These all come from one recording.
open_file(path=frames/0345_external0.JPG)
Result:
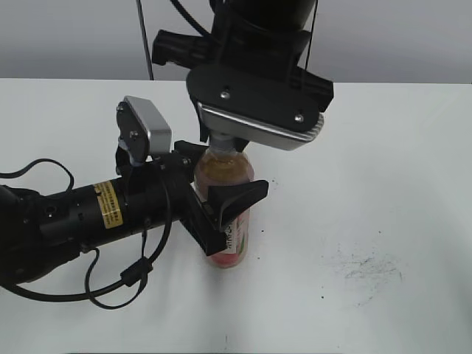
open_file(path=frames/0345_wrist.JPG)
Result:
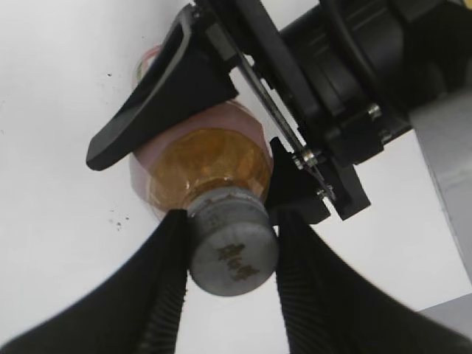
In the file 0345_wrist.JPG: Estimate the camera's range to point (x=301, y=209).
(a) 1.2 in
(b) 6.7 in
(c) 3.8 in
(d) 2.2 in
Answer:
b
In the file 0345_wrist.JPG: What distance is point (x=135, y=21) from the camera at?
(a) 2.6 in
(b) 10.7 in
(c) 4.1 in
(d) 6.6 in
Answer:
b
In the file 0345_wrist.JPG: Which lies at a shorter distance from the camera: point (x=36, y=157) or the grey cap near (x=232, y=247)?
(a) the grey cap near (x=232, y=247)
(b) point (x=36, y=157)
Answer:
a
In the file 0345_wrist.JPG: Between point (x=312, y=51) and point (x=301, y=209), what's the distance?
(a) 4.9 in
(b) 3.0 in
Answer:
b
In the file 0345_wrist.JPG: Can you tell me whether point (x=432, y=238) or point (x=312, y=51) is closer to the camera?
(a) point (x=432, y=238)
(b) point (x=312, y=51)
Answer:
b
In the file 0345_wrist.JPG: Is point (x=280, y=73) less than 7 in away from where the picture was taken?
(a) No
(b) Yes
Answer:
b
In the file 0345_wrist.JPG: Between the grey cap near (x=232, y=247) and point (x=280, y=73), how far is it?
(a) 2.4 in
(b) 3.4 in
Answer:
a
